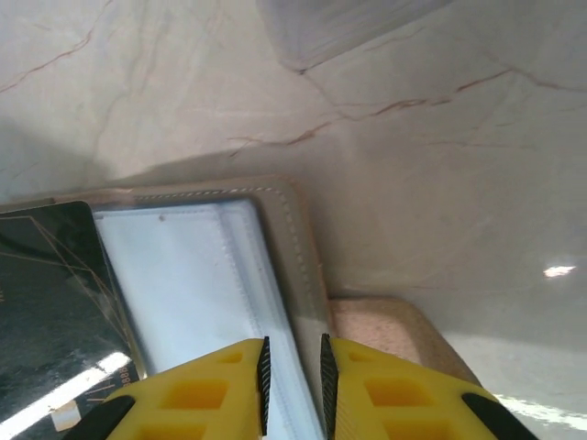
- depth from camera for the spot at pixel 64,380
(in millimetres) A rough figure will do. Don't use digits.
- One hundred twenty-one millimetres
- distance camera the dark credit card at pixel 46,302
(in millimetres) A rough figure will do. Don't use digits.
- One hundred sixteen millimetres
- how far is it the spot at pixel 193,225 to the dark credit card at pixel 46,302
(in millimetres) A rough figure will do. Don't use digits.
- Sixty millimetres
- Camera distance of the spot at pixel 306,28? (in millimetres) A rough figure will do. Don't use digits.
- Eighty-three millimetres
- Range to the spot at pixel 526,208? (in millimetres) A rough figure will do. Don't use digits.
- Eighty-one millimetres
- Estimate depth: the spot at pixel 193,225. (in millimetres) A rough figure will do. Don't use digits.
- One hundred millimetres
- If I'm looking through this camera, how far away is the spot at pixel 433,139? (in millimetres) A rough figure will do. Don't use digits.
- Eighty-two millimetres
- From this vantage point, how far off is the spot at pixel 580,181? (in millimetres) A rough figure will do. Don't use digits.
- Seventy-five millimetres
